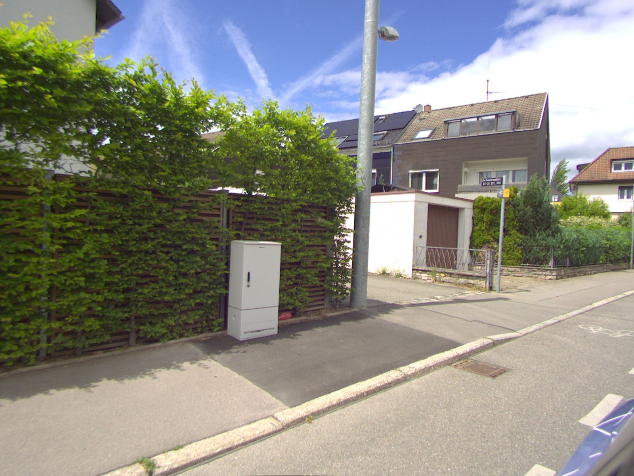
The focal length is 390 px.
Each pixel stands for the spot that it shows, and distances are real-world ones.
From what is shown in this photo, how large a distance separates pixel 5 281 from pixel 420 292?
26.9 ft

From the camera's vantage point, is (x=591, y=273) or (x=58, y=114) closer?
(x=58, y=114)

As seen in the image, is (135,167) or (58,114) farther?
(135,167)

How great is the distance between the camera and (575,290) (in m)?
11.4

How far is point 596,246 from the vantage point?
661 inches

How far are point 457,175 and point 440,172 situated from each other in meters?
1.08

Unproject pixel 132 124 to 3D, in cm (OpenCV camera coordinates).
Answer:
(-201, -118, 413)

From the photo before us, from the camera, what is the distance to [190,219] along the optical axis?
15.9 ft

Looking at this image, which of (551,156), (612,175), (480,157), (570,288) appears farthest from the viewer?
(612,175)

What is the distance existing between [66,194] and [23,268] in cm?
78

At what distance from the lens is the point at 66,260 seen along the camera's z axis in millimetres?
3699

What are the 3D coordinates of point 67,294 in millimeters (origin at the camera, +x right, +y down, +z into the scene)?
(-2542, 549, 3849)

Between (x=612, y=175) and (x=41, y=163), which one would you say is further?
(x=612, y=175)

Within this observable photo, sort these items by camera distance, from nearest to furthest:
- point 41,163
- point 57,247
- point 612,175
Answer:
point 41,163
point 57,247
point 612,175

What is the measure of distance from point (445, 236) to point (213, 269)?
10820mm

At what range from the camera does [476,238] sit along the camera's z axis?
14.9m

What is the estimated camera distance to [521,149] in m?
22.1

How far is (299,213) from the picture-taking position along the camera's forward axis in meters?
5.89

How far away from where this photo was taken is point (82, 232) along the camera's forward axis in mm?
4092

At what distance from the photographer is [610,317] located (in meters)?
8.07

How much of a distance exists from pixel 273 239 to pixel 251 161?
119 centimetres

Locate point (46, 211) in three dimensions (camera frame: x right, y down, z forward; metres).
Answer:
(-2.65, -0.25, 3.68)

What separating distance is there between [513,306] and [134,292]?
744 cm
